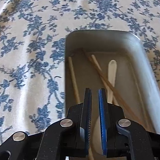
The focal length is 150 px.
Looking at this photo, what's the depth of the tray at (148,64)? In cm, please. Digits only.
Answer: 20.7
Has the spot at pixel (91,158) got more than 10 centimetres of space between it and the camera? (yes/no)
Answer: yes
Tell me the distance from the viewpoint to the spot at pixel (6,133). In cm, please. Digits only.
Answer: 19.6
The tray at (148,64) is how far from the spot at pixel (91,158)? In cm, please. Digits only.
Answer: 15.3
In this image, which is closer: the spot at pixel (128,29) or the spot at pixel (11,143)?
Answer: spot at pixel (11,143)
